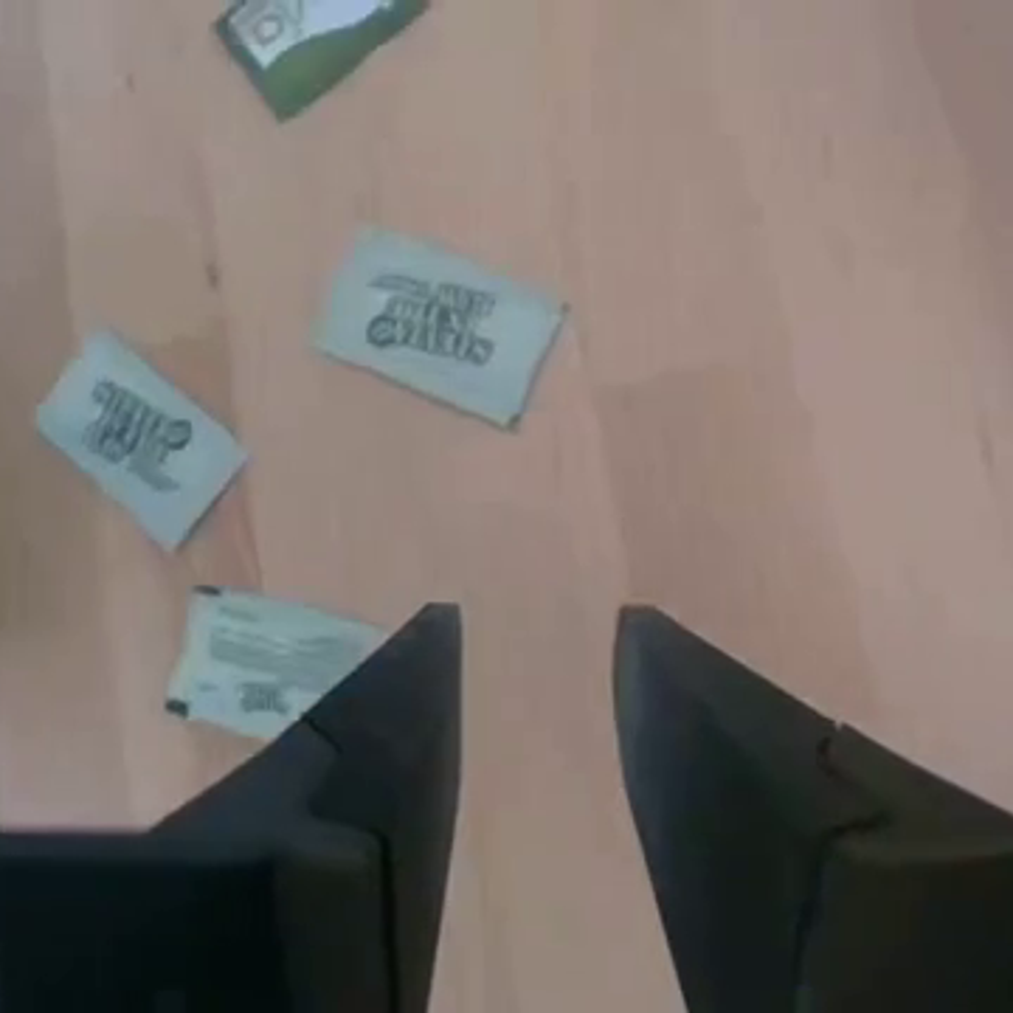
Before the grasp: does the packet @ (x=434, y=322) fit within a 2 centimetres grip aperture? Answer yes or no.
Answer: No.
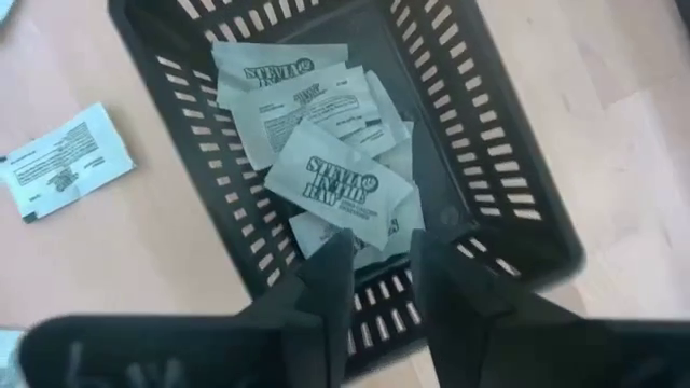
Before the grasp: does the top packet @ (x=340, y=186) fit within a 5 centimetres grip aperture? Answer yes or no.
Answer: Yes.
